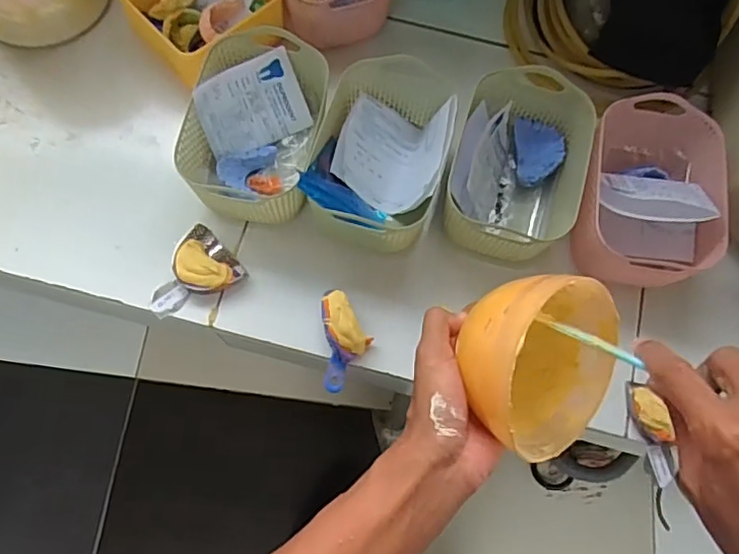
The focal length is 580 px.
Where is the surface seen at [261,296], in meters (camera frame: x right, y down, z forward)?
(-0.105, 0.019, 0.565)

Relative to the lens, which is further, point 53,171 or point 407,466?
point 53,171

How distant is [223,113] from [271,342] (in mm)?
226

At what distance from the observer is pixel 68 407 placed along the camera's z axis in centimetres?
138.9

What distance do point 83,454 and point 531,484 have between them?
3.432 ft

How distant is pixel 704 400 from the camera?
0.292 metres

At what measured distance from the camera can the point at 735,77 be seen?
1.956 feet

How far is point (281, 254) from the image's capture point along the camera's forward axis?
1.884 ft

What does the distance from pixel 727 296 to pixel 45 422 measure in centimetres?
141.8

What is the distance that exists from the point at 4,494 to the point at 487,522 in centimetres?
111.5

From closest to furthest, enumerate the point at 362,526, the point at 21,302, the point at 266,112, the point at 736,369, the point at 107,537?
1. the point at 736,369
2. the point at 362,526
3. the point at 266,112
4. the point at 107,537
5. the point at 21,302

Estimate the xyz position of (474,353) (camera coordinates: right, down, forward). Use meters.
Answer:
(0.067, 0.049, 0.372)

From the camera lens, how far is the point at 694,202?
1.668 ft

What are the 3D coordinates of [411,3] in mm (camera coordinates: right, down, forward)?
(50, -327, 695)

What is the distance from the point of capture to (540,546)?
1.274m

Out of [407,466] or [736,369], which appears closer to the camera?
[736,369]

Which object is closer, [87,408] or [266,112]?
[266,112]

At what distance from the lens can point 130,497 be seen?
4.289 ft

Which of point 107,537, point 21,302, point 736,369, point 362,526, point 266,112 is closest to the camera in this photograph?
point 736,369

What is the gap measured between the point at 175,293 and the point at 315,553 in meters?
0.311

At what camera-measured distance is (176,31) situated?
2.008 ft

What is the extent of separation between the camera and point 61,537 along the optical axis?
1.374 meters

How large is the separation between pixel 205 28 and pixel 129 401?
1.008 meters
